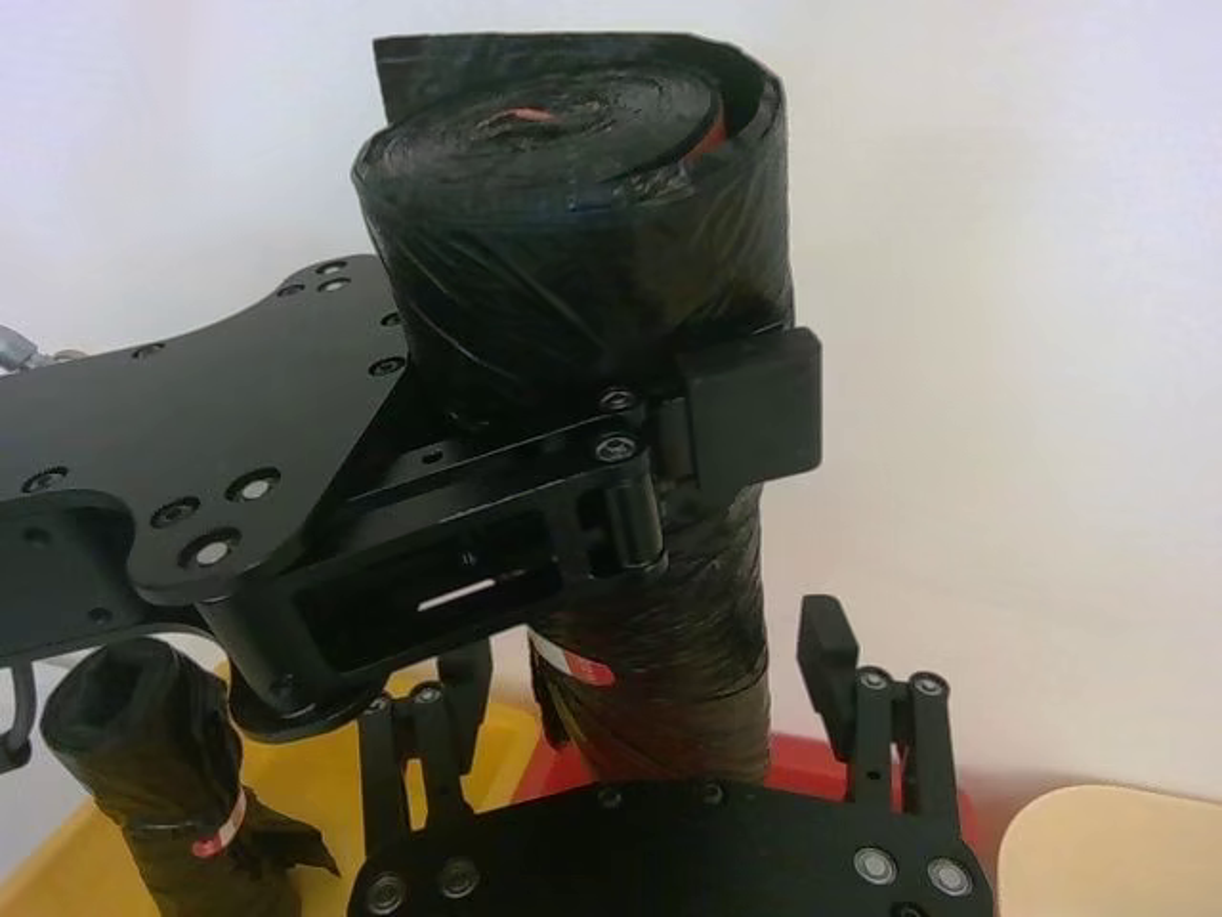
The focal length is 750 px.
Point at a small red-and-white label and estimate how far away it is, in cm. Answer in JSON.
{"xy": [592, 673], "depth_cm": 13.2}
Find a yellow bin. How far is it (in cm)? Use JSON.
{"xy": [83, 874], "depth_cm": 31.5}
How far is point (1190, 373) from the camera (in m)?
0.217
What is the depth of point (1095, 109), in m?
0.193
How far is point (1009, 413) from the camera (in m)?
0.241
